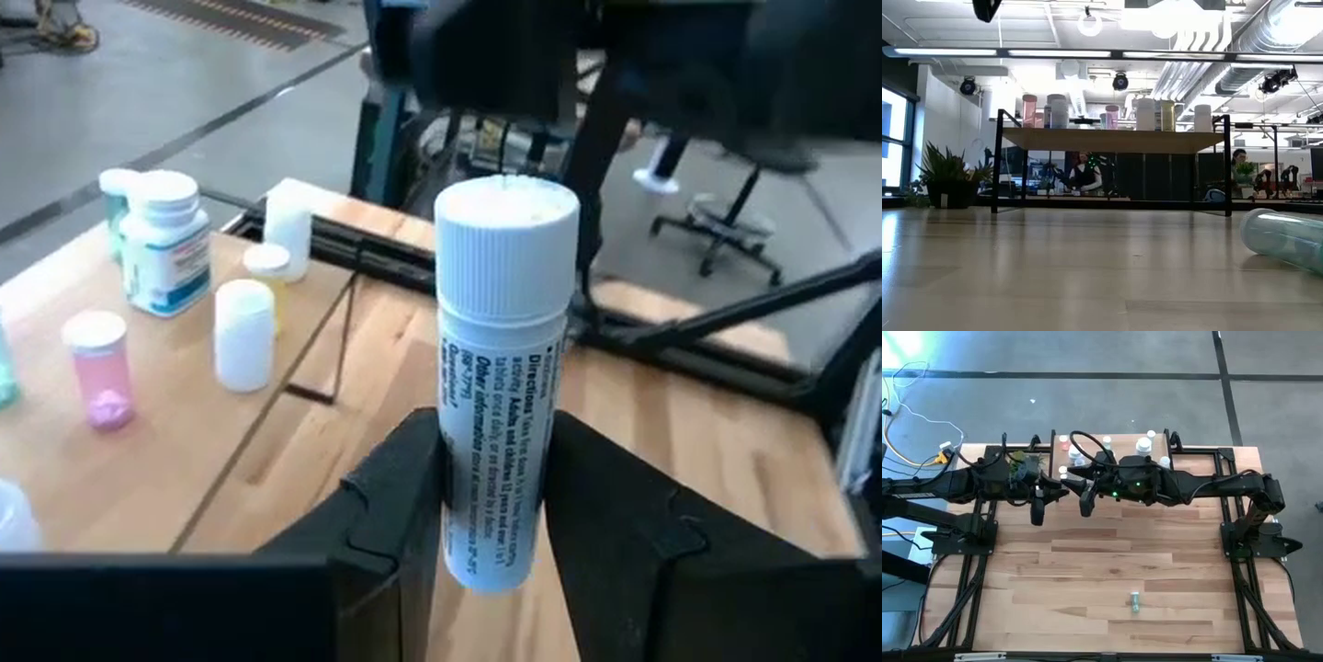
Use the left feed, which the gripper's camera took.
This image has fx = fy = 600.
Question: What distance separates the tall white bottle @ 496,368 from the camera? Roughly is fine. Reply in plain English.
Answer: I'd estimate 0.09 m.

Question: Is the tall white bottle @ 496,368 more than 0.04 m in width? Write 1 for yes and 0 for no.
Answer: 0

